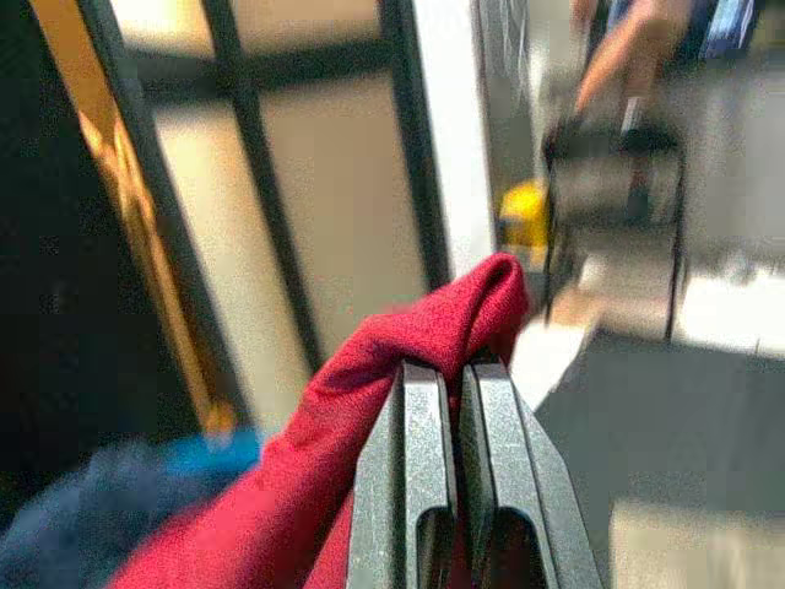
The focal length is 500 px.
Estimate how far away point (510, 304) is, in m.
0.10
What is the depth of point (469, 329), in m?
0.10
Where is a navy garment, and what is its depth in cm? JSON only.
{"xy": [69, 539], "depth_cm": 28.4}
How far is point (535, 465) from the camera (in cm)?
7.3
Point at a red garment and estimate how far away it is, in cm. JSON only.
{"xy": [260, 536], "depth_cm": 10.5}
